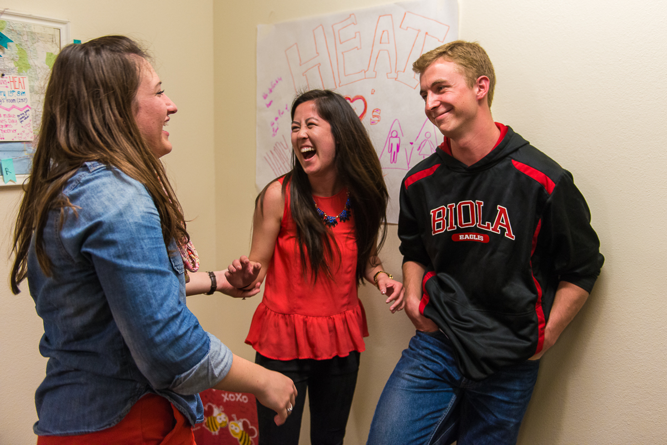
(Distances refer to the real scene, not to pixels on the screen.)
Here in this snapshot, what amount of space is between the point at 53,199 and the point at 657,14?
152cm

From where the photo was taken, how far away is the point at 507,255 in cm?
125

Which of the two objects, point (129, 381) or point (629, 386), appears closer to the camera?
point (129, 381)

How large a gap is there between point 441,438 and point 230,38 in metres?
2.03

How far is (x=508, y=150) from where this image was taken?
4.17 feet

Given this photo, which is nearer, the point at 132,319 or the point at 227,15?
the point at 132,319

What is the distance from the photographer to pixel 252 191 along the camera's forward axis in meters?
2.28

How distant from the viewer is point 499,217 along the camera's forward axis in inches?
49.4

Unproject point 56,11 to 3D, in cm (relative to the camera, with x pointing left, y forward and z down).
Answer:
(109, 177, -83)

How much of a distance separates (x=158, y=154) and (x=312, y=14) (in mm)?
1248

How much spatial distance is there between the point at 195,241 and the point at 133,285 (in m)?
1.74

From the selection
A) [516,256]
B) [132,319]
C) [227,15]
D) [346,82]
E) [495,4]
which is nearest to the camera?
[132,319]

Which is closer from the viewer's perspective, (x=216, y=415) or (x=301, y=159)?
(x=301, y=159)

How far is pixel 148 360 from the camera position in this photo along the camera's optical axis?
0.75 metres

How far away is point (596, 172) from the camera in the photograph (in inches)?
52.6

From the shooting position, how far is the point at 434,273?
146cm

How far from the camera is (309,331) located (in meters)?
1.48

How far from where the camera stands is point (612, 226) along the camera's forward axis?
132cm

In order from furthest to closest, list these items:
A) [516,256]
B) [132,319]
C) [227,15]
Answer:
[227,15], [516,256], [132,319]

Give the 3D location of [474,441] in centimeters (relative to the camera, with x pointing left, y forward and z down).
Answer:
(-43, 136, 66)

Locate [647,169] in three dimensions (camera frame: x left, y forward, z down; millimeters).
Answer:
(-878, 1252, -148)

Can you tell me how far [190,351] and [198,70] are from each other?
189 centimetres

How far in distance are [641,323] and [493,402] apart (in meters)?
0.48
